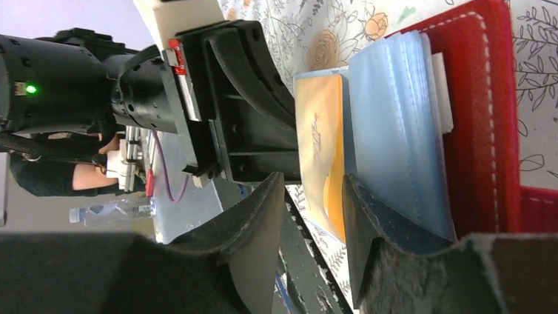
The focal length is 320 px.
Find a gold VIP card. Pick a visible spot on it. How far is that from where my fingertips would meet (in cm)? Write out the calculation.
Where the fingertips would meet: at (312, 179), depth: about 14.9 cm
Gold VIP card: at (318, 89), depth: about 16.0 cm
Forward = object depth - fingertip depth = 16.0 - 14.9 = 1.1 cm
Right of the fingertips: about 0.3 cm
Down from the fingertips: about -4.3 cm
Total distance = sqrt(forward^2 + right^2 + down^2) = sqrt(1.1^2 + 0.3^2 + (-4.3)^2) = 4.4 cm
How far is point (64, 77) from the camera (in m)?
0.185
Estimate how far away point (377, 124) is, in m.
0.131
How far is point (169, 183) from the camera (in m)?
0.681
